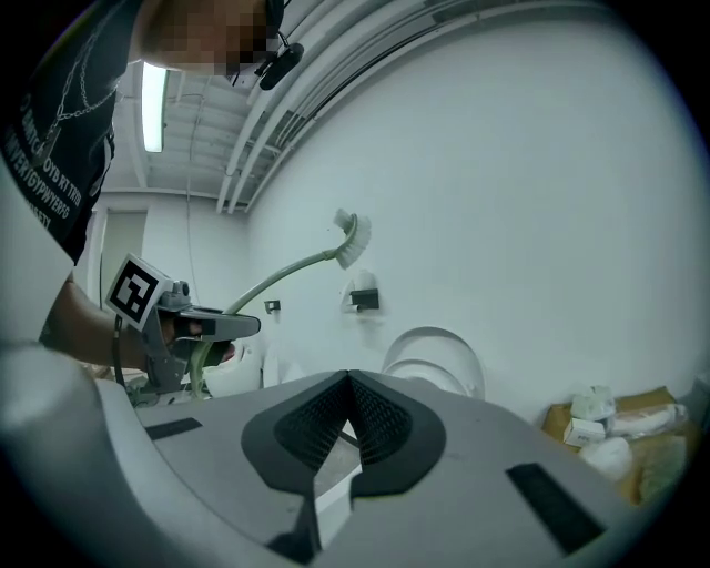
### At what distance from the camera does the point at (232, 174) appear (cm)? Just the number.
138.2

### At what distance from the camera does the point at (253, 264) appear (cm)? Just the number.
201.9

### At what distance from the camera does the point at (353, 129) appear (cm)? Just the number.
82.3

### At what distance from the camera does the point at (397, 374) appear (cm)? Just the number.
47.4

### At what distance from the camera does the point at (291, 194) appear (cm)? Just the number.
131.0

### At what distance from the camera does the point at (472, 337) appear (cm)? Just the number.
51.1

